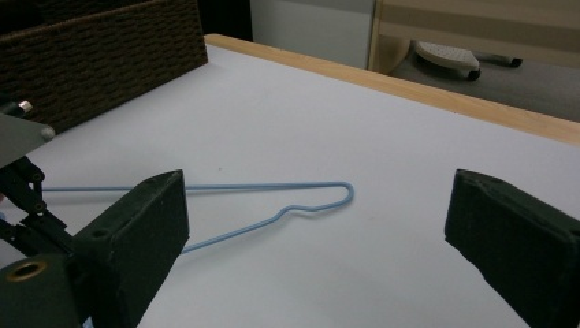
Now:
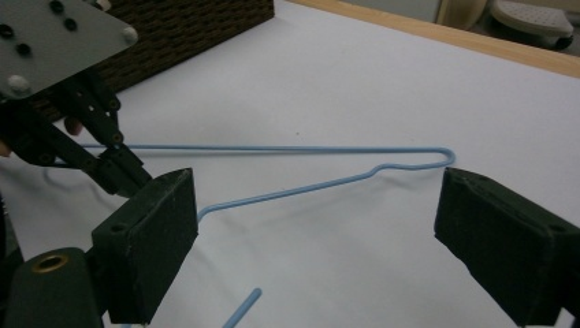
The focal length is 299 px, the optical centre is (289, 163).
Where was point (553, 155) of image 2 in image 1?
[426, 175]
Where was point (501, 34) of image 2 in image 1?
[425, 68]
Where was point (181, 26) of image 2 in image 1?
[114, 75]
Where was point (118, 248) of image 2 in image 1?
on the gripper
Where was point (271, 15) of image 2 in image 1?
[204, 61]
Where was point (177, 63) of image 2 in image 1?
[111, 108]
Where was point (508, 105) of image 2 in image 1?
[397, 136]
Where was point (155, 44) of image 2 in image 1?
[87, 92]
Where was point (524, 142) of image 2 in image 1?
[406, 166]
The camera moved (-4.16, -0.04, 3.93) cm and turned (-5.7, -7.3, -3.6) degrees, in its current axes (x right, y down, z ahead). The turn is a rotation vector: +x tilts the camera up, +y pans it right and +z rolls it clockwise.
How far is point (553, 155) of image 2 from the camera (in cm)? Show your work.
Same point in image 1: (426, 175)
Lens distortion: small
Corrected for the turn = (426, 175) rotated by (5.7, 7.3, 3.6) degrees = (475, 155)
Parallax in x = 475 − 553 = -78 px
Pixels from centre = 475 − 289 = 186 px
Depth = (focal length × move right − pixels from centre × move ahead) / parallax = (299 × (-4.16) − 186 × 3.93) / (-78) = (-1243.84 − 730.98) / (-78) = -1974.82 / (-78) = 25.3 cm
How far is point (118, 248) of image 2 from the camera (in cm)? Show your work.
Same point in image 1: it moves with the camera, so can't triangulate
Depth ≈ 6.1 cm
